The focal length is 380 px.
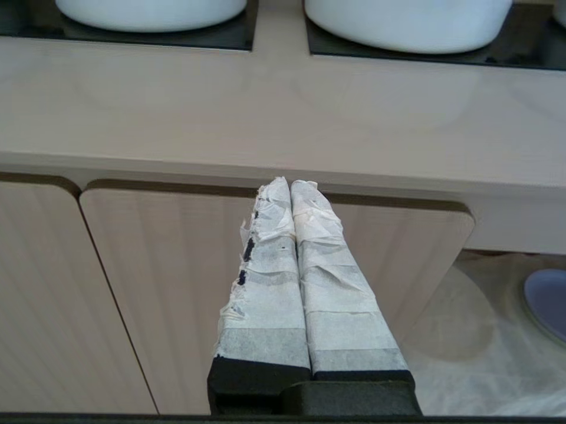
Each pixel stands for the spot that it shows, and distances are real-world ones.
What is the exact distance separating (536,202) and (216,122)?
33.7 cm

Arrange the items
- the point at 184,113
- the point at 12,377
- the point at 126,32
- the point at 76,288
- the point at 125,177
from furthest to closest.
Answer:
the point at 12,377 > the point at 126,32 > the point at 76,288 > the point at 184,113 > the point at 125,177

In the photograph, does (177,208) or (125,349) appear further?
(125,349)

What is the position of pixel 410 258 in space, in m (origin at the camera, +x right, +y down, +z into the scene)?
(0.142, 0.052, 0.439)

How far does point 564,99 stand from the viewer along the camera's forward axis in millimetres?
527

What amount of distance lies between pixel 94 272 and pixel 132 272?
1.99 inches

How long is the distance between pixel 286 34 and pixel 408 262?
0.410 meters

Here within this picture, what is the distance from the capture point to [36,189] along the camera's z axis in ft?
1.231

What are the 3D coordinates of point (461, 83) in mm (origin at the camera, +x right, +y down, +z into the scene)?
(241, -175, 539)

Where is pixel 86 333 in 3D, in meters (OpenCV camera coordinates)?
(-0.299, 0.186, 0.564)

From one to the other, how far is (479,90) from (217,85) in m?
0.345

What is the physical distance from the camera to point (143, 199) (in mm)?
384

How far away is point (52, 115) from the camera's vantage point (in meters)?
0.396

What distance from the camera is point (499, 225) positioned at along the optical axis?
0.426 m

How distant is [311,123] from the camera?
0.424 meters

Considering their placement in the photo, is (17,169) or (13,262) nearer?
(17,169)

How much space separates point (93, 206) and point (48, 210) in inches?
2.04

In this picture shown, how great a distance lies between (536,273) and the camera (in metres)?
0.843

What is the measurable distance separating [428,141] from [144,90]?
32.8 cm

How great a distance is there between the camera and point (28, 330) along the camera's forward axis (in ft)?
1.850

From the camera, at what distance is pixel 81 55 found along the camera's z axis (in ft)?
1.673

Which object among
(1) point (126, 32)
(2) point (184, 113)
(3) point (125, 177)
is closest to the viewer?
(3) point (125, 177)

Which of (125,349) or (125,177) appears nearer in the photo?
(125,177)
